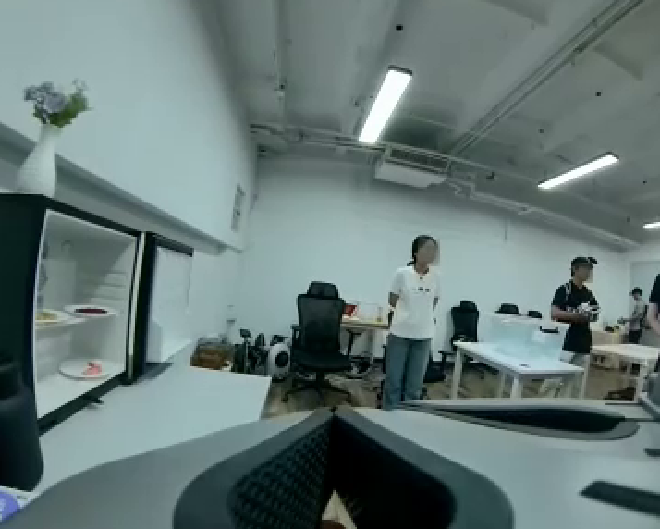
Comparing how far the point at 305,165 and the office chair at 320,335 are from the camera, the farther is the point at 305,165.
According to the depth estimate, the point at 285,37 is 2.08m from the camera.
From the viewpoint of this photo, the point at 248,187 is 3.86m away.
